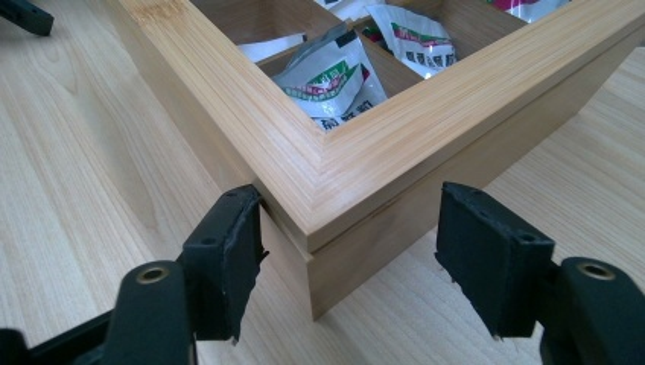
the point at (574,201) z-depth = 0.188 m
estimated depth of the box at (426,98) = 0.106 m
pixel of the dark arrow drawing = dark arrow drawing not found
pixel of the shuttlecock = no shuttlecock in this image
closest between the point at (90,99) and the point at (301,347) = the point at (301,347)
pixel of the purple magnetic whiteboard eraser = purple magnetic whiteboard eraser not found
